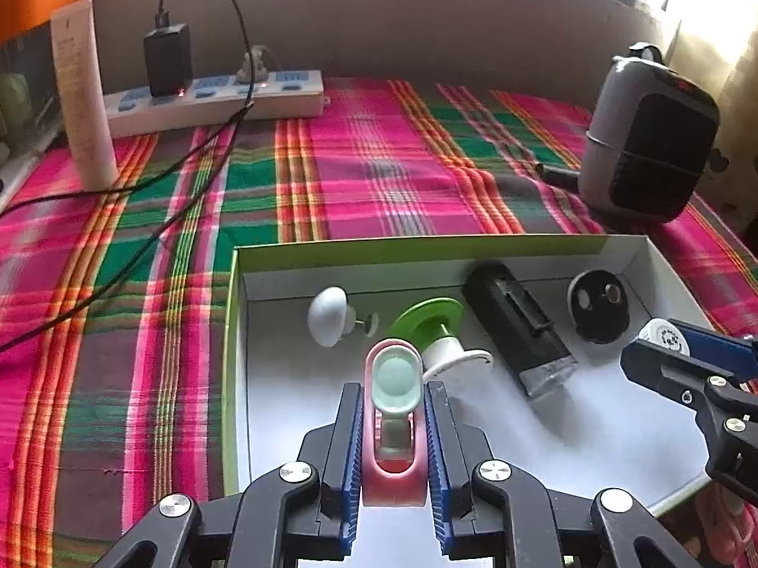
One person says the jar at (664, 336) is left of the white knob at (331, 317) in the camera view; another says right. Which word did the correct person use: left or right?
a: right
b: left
a
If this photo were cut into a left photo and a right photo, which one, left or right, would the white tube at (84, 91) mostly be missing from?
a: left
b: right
b
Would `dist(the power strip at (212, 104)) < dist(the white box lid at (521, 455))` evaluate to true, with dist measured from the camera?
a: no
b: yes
a
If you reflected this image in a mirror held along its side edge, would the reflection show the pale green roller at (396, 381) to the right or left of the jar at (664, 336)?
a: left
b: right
b
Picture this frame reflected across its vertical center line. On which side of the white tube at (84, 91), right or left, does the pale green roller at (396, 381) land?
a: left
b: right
a
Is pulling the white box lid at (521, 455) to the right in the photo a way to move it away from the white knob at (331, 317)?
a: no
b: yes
b
